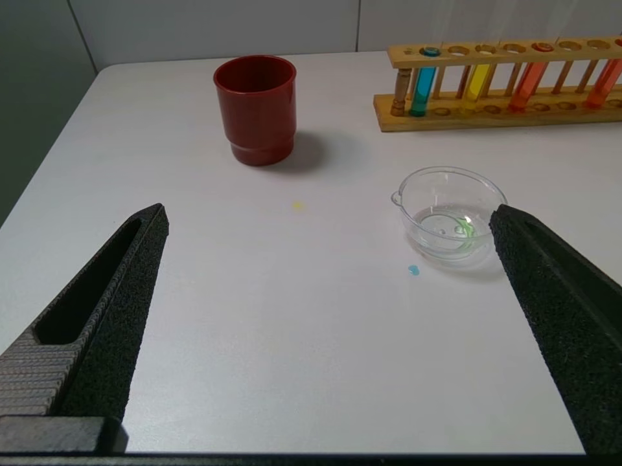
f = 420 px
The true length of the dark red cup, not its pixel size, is 0.114m.
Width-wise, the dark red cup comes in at 0.074m.
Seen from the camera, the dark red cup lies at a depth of 0.451m.
